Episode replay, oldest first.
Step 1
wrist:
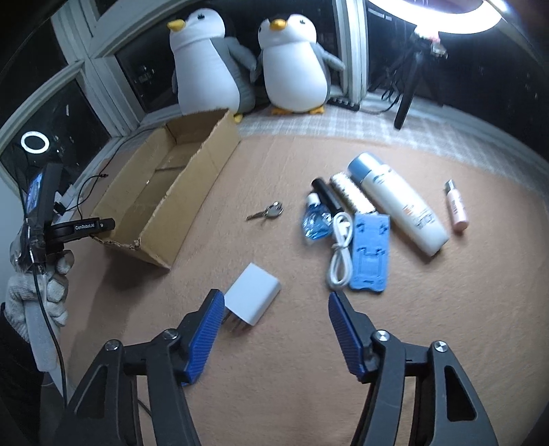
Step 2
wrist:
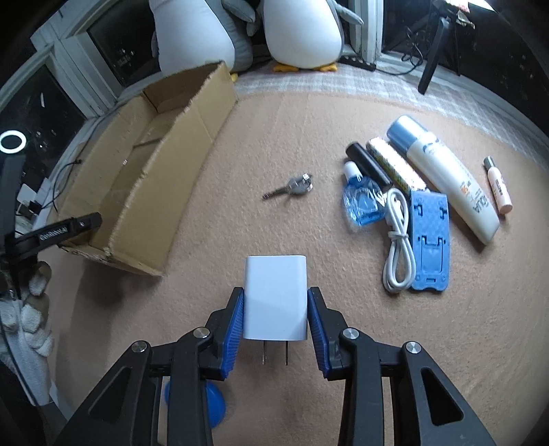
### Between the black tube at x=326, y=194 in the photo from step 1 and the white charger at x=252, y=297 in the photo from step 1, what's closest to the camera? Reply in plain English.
In the comparison between the black tube at x=326, y=194 in the photo from step 1 and the white charger at x=252, y=297 in the photo from step 1, the closer to the camera is the white charger.

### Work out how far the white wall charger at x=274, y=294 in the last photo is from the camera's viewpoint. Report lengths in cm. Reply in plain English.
The distance from the camera to the white wall charger at x=274, y=294 in the last photo is 10.8 cm.

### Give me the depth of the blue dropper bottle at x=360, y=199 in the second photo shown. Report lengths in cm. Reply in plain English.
The distance between the lens and the blue dropper bottle at x=360, y=199 in the second photo shown is 15.3 cm.

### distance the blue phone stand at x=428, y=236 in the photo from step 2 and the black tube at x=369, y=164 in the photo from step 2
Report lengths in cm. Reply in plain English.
A straight line from the blue phone stand at x=428, y=236 in the photo from step 2 to the black tube at x=369, y=164 in the photo from step 2 would be 7.7 cm long.

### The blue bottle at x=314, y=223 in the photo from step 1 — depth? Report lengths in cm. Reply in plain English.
The scene depth at the blue bottle at x=314, y=223 in the photo from step 1 is 21.7 cm.

